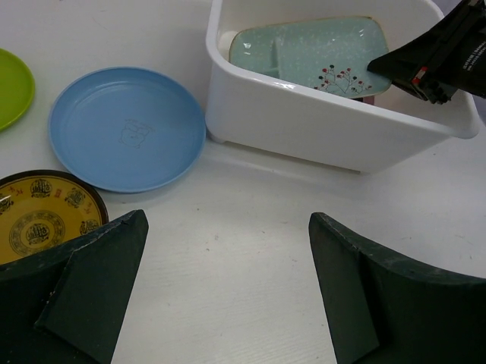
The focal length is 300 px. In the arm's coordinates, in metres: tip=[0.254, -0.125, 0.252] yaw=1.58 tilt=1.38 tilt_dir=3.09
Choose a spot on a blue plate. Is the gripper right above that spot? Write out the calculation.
Blue plate: pixel (126, 125)
Spot straight below the gripper: (176, 288)
Error right in the image ~ -0.091 m
Error up in the image ~ 0.213 m
Image right, in the arm's axes = (cos(yaw), sin(yaw)) = (cos(1.58), sin(1.58)) = (-0.009, 1.000)
Image up, in the arm's axes = (-sin(yaw), cos(yaw)) = (-1.000, -0.009)
Move = error right * image right + error up * image up = -0.091 * (-0.009, 1.000) + 0.213 * (-1.000, -0.009) = (-0.212, -0.093) m
Goal = tip + move = (0.254, -0.125) + (-0.212, -0.093) = (0.042, -0.218) m
Distance to move = sqrt((-0.212)**2 + (-0.093)**2) = 0.232 m
Lined up (within 0.02 m)? 0.232 >= 0.02, so no
